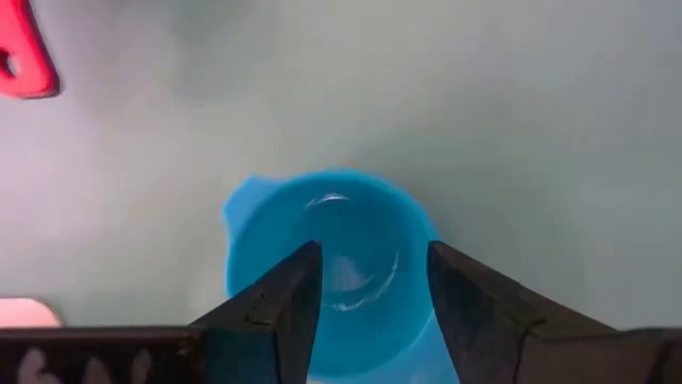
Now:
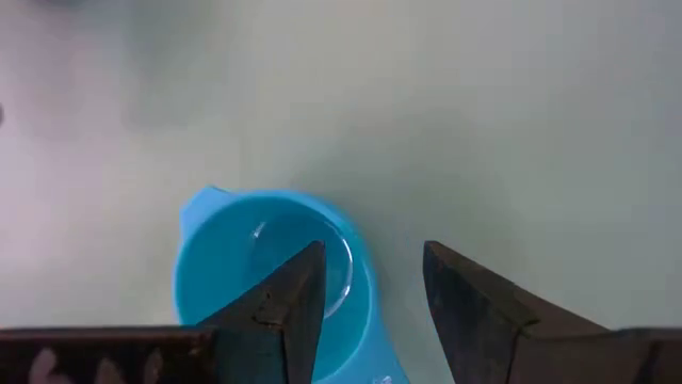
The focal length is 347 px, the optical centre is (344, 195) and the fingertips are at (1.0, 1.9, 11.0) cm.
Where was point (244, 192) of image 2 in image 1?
[291, 177]
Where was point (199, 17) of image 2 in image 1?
out of view
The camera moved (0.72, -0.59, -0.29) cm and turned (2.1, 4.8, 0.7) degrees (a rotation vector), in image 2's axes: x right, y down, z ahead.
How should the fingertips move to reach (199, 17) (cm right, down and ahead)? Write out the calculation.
In image 1: out of view, so can't triangulate
Estimated depth: about 15.3 cm
Right of the camera = (x - centre x) * depth / focal length = (199 - 344) * 15.3 / 347 = -6.4 cm
Down from the camera = (y - centre y) * depth / focal length = (17 - 195) * 15.3 / 347 = -7.8 cm
From the fingertips = (right, down, depth) - fingertips = (-6.4, -7.8, 15.3) - (1.0, 1.9, 11.0) = (-7.4, -9.7, 4.3) cm
If I closed now, would that point be between the fingertips? no
